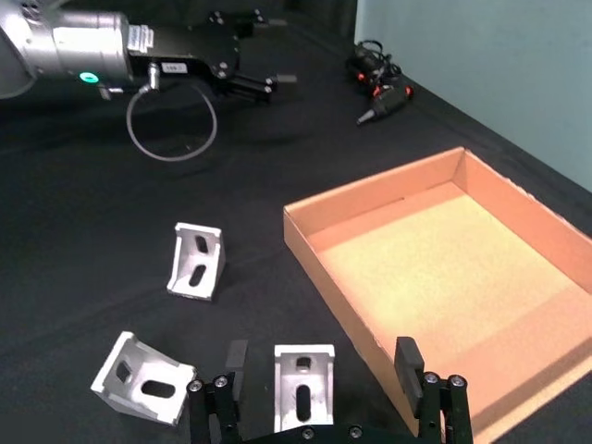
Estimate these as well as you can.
In terms of depth, which comes first from the camera: pixel 558,47 or pixel 544,313? Answer in a sentence.
Answer: Measured from the camera, the closer of pixel 558,47 and pixel 544,313 is pixel 544,313.
In this photo, does pixel 302,18 lie less than 33 cm from the point the shot was taken from?
Answer: No.
depth of pixel 342,265
No need to be exact. Answer in a sentence.
Answer: From where the picture was taken, pixel 342,265 is about 30 cm away.
